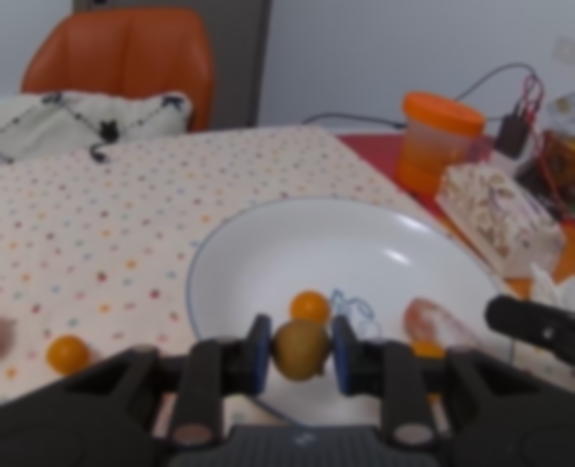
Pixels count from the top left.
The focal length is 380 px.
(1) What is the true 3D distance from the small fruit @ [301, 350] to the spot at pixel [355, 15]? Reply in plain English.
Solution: Measured point to point, the small fruit @ [301, 350] and the spot at pixel [355, 15] are 48.8 inches apart.
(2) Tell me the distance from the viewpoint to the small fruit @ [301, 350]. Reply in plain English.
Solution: In this image, the depth of the small fruit @ [301, 350] is roughly 5.2 inches.
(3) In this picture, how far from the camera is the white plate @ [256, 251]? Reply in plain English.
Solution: From where the picture was taken, the white plate @ [256, 251] is about 10.5 inches away.
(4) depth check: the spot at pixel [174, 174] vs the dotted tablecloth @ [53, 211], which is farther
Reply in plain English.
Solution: Depth comparison of the spot at pixel [174, 174] and the dotted tablecloth @ [53, 211]: the farther is the spot at pixel [174, 174].
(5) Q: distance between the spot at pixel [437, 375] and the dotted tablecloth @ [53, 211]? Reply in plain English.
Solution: A straight line from the spot at pixel [437, 375] to the dotted tablecloth @ [53, 211] would be 13.6 inches long.
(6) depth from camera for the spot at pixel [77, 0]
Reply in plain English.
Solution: The distance between the camera and the spot at pixel [77, 0] comes out to 43.9 inches.
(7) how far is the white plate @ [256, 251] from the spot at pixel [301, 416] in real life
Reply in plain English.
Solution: The distance from the spot at pixel [301, 416] to the white plate @ [256, 251] is 5.2 inches.
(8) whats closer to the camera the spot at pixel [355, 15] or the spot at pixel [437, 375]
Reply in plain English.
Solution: The spot at pixel [355, 15] and the spot at pixel [437, 375] differ in depth, and the closer of them is the spot at pixel [437, 375].
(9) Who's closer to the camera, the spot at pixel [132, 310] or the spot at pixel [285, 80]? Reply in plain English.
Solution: When the spot at pixel [132, 310] and the spot at pixel [285, 80] are compared by distance to the camera, the closer is the spot at pixel [132, 310].
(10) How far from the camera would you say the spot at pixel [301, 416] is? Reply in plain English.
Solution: The camera sees the spot at pixel [301, 416] at a depth of 6.3 inches.
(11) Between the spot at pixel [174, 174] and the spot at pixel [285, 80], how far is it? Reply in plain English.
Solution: The straight-line distance between the spot at pixel [285, 80] and the spot at pixel [174, 174] is 51.3 inches.
